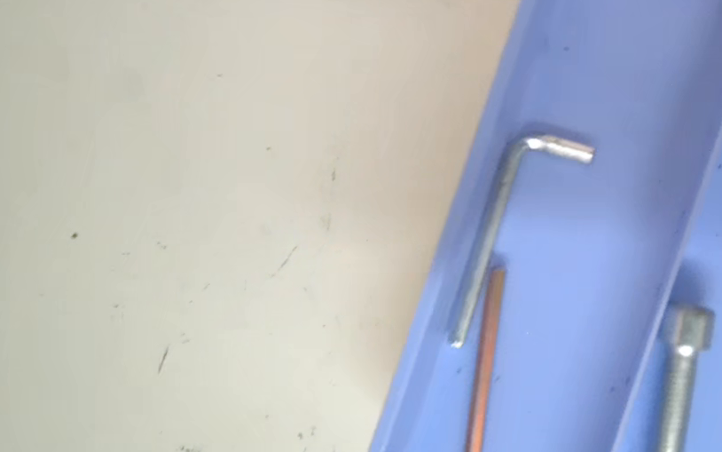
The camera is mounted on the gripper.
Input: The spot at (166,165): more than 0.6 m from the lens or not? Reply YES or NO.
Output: NO.
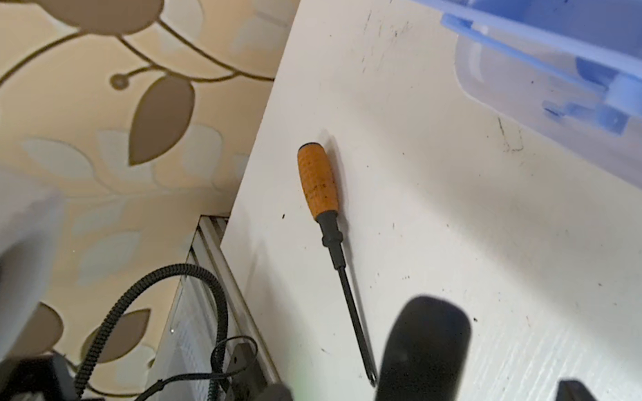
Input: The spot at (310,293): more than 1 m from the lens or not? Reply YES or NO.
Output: NO.
